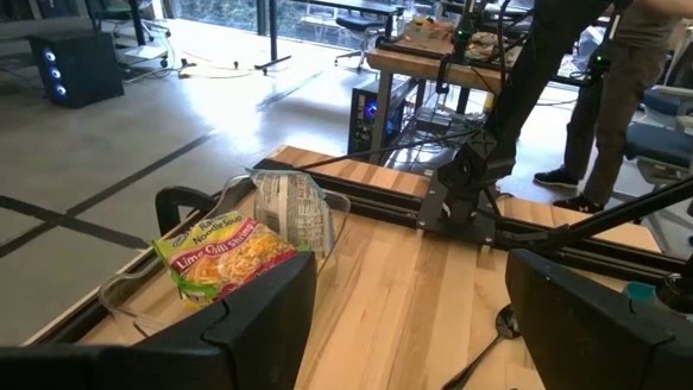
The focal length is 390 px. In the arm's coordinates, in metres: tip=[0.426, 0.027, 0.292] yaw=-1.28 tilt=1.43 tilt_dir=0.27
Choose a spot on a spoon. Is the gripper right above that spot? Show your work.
Spoon: at (505, 322)
Spot straight below the gripper: below the image
Gap right in the image ≈ 0.176 m
Gap up in the image ≈ 0.266 m
Image right, in the arm's axes = (cos(yaw), sin(yaw)) = (cos(-1.28), sin(-1.28)) = (0.287, -0.958)
Image up, in the arm's axes = (-sin(yaw), cos(yaw)) = (0.958, 0.287)
Move = gap right × image right + gap up × image up = 0.176 × (0.287, -0.958) + 0.266 × (0.958, 0.287) = (0.305, -0.092) m
Target = tip + move = (0.426, 0.027) + (0.305, -0.092) = (0.731, -0.065) m
Distance to move = √(0.305² + (-0.092)²) = 0.319 m
Lined up (within 0.02 m)? 0.319 ≥ 0.02, so no
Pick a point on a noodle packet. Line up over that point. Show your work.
Noodle packet: at (228, 250)
Spot straight below the gripper: below the image
Gap right in the image ≈ -0.157 m
Gap up in the image ≈ 0.253 m
Image right, in the arm's axes = (cos(yaw), sin(yaw)) = (cos(-1.28), sin(-1.28)) = (0.287, -0.958)
Image up, in the arm's axes = (-sin(yaw), cos(yaw)) = (0.958, 0.287)
Move = gap right × image right + gap up × image up = -0.157 × (0.287, -0.958) + 0.253 × (0.958, 0.287) = (0.197, 0.223) m
Target = tip + move = (0.426, 0.027) + (0.197, 0.223) = (0.623, 0.250) m
Distance to move = √(0.197² + 0.223²) = 0.298 m
Lined up to begin with (within 0.02 m)? 0.298 ≥ 0.02, so no
